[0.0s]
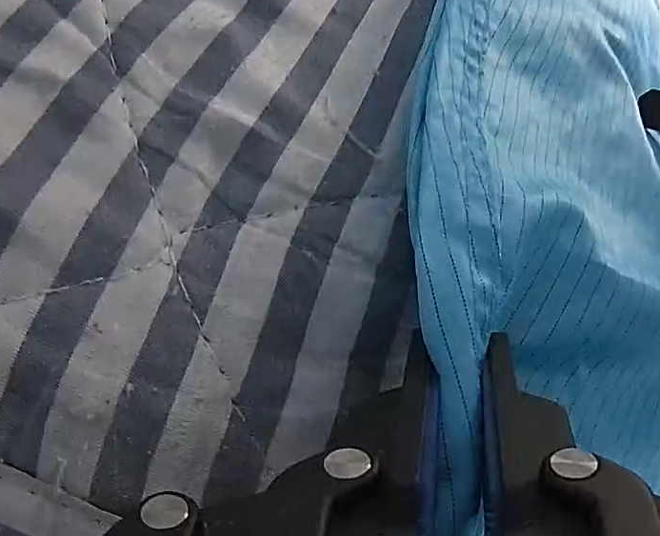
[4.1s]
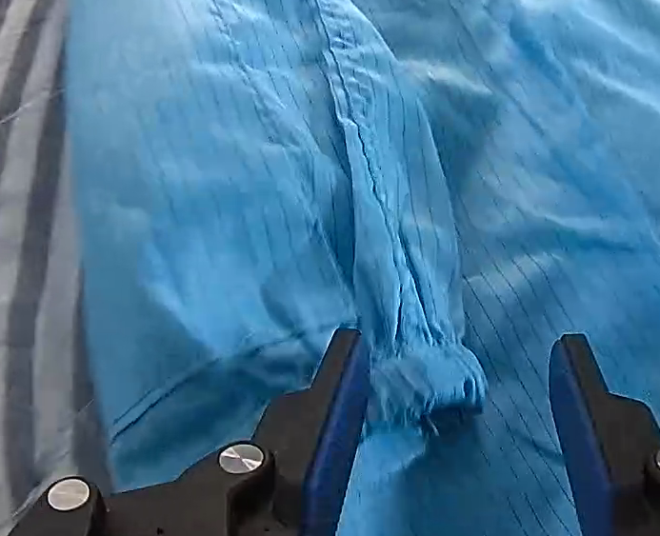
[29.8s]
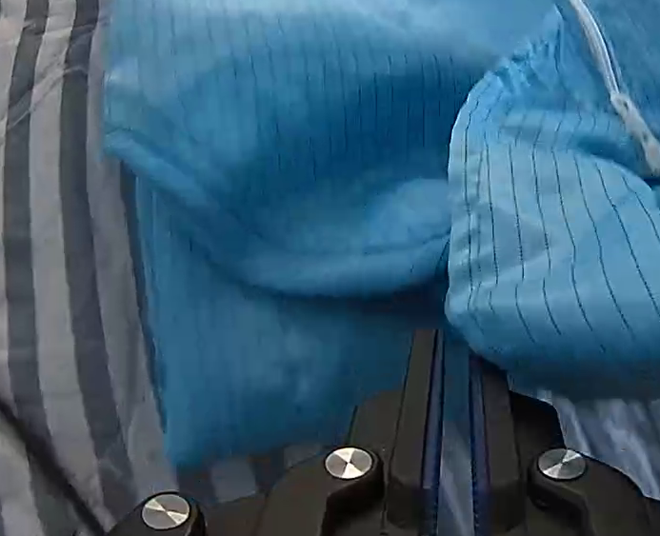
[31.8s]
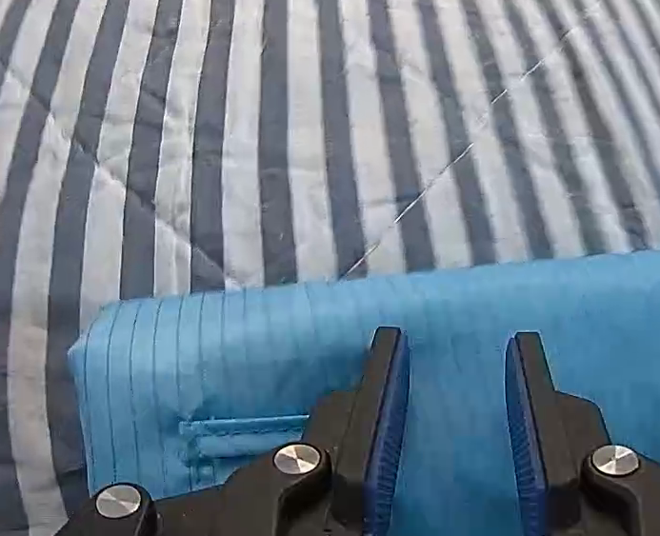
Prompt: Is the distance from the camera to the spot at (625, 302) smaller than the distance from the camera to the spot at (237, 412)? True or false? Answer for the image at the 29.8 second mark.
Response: True

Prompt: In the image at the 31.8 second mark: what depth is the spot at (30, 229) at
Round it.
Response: 16 centimetres

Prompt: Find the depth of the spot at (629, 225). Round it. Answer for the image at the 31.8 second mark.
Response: 20 centimetres

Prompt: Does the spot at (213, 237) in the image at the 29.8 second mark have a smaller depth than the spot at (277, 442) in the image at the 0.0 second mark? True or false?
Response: False

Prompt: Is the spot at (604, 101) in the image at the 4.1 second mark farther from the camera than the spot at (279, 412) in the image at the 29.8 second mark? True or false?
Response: True

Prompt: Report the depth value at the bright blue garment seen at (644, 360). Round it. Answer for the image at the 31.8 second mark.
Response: 14 centimetres

